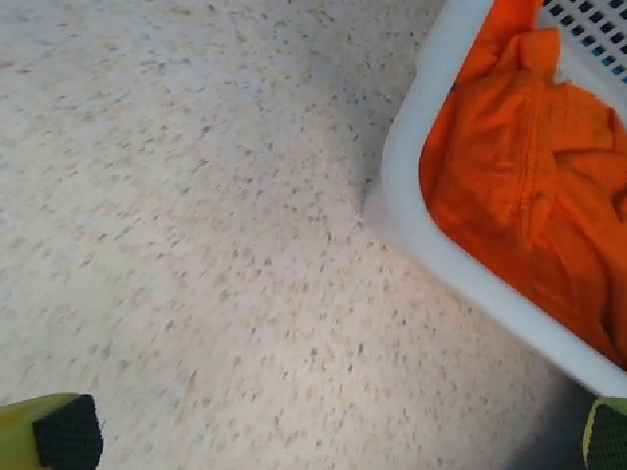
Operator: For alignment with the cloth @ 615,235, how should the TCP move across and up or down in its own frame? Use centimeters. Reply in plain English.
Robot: Move the gripper 15.2 cm right and 5.9 cm down.
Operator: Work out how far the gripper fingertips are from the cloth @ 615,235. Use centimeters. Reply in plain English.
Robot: It measures 25.0 cm.
